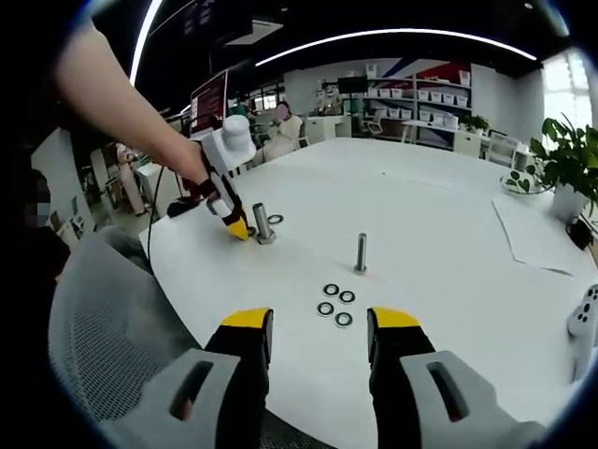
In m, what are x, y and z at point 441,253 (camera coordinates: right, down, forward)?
(0.197, 0.046, 0.255)

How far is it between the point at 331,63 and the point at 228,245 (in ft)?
19.252

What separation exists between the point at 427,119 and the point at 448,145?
779 millimetres

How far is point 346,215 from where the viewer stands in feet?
1.239

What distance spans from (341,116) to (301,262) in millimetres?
3964

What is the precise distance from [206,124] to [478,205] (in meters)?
0.999

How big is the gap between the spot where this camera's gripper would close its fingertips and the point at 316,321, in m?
0.088

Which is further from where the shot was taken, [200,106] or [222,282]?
[200,106]

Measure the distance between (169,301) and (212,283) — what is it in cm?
8.2

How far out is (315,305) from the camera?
0.711 feet

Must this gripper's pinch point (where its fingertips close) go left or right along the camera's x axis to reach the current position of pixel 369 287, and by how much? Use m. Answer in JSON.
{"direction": "right", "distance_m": 0.059}

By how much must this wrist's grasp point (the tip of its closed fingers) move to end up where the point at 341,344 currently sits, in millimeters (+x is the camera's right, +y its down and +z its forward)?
(17, 66, 43)

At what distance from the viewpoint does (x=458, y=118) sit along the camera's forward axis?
2.121 meters

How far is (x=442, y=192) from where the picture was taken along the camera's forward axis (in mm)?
425

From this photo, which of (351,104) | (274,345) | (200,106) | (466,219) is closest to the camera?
(274,345)

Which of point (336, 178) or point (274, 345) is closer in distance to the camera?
point (274, 345)

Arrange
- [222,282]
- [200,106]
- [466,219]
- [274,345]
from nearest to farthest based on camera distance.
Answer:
1. [274,345]
2. [222,282]
3. [466,219]
4. [200,106]

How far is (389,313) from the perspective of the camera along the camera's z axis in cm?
9.8

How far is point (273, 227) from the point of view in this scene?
0.370m

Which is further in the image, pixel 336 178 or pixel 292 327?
pixel 336 178

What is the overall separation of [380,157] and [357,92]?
336.7 centimetres

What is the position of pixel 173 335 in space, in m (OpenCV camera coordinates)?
(-0.185, 0.148, 0.182)

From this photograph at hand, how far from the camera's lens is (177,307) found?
0.217m

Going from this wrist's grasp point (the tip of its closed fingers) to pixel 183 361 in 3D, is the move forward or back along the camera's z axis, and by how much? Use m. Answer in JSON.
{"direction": "back", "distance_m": 0.080}

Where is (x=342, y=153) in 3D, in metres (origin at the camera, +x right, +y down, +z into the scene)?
(0.127, -0.300, 0.808)

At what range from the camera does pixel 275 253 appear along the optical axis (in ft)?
1.000

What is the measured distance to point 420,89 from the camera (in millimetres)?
3346
